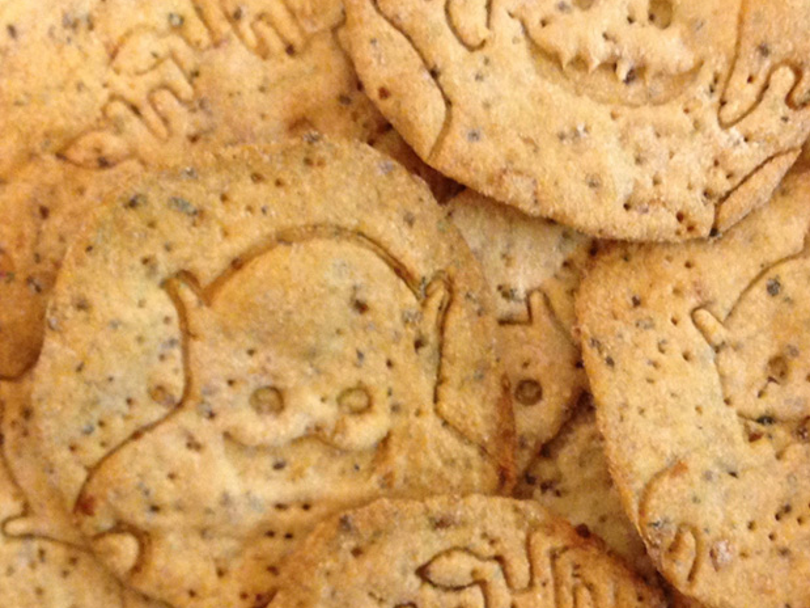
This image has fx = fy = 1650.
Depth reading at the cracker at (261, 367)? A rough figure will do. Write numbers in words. twenty-four centimetres
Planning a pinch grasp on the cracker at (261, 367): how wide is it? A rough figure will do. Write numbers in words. seven centimetres
